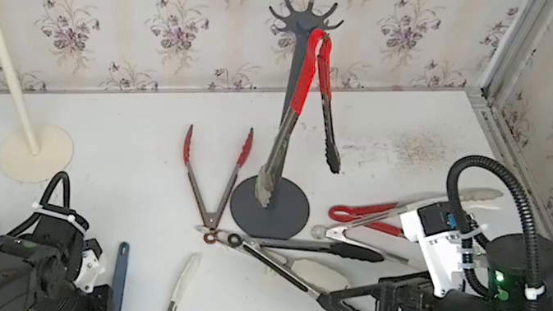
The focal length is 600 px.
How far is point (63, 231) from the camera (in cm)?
73.5
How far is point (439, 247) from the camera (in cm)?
61.1
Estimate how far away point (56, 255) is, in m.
0.67
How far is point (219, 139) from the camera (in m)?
1.15
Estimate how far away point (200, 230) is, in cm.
101.2
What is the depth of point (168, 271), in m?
0.97
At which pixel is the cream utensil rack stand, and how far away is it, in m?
(29, 152), 1.121 m
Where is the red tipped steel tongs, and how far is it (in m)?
(209, 217), 1.025 m
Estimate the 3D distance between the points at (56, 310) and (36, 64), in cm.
62.4
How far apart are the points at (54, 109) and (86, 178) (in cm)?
20.5
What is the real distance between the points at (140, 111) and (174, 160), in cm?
16.8
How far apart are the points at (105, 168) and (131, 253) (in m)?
0.19
